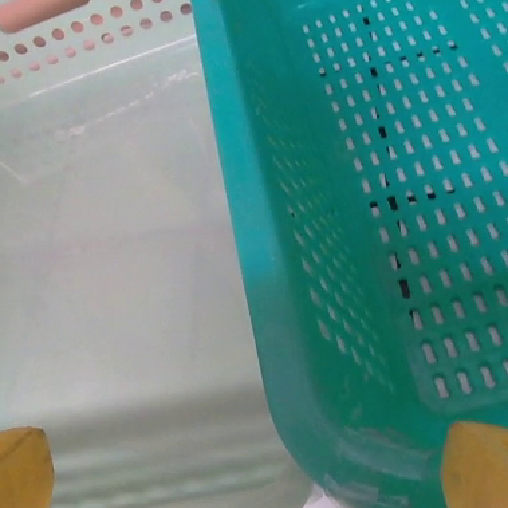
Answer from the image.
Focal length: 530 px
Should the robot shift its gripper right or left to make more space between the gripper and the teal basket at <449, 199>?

Left

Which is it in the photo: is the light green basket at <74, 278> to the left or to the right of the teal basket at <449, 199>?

Left

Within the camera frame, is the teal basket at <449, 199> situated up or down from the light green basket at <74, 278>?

Up

